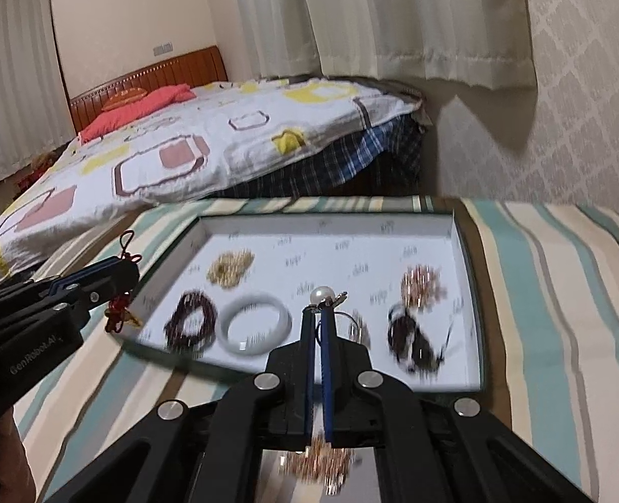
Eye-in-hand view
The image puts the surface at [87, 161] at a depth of 87 centimetres.
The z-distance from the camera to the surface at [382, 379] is 8 centimetres.
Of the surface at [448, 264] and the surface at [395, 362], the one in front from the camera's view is the surface at [395, 362].
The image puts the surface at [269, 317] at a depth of 28 centimetres.
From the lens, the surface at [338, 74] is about 102 centimetres away.
